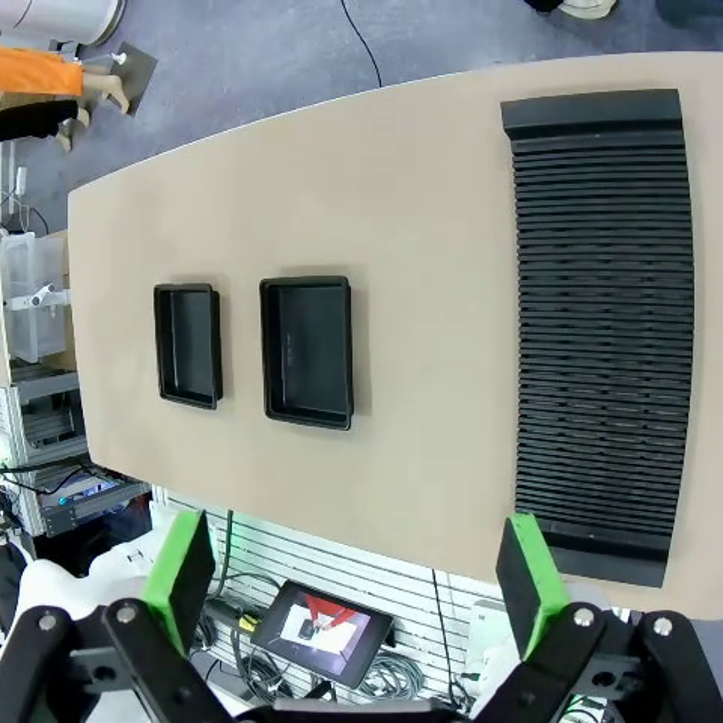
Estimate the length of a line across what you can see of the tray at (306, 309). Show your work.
True span: about 19.0 cm
Edges: (305, 277), (308, 425)
Span in the image = sqrt((308 - 305)^2 + (425 - 277)^2) = 148 px
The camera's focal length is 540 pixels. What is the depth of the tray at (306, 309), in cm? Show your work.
Distance from the camera = focal length * true span / span in the image = 540 * 19.0 / 148 = 69.3 cm
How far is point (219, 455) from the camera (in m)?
0.853
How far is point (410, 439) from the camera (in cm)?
65.1
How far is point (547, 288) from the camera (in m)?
0.506
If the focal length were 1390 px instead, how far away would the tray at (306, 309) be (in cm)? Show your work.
Distance from the camera = focal length * true span / span in the image = 1390 * 19.0 / 148 = 178.4 cm
